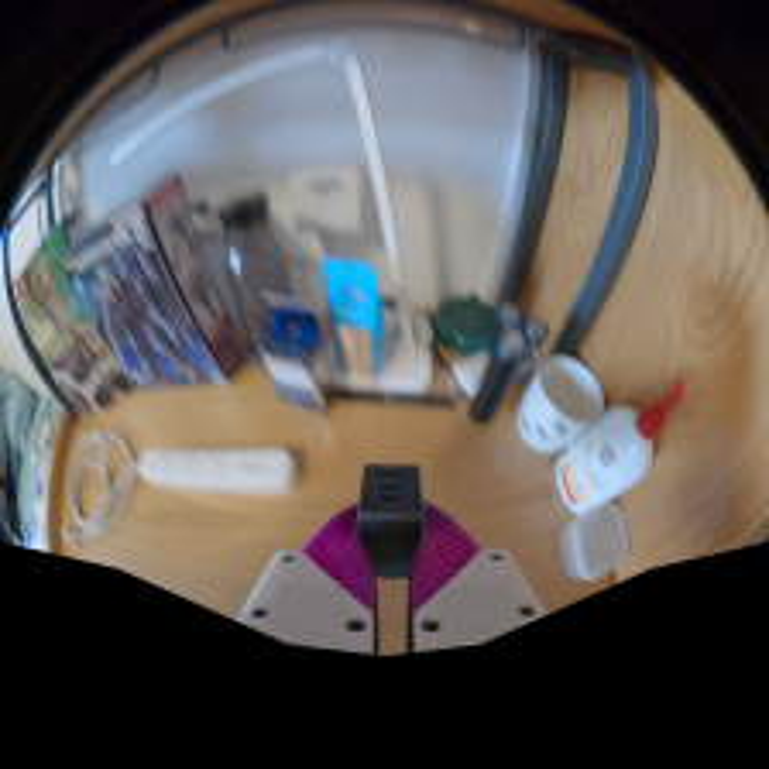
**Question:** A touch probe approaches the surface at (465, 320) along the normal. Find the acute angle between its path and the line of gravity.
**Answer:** 3 deg.

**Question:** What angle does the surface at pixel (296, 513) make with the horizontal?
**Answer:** 0 deg.

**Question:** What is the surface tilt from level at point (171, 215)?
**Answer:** 88 deg.

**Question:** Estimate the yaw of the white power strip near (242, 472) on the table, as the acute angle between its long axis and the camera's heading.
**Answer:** 83 deg.

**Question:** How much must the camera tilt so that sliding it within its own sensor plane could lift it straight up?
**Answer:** 53 deg.

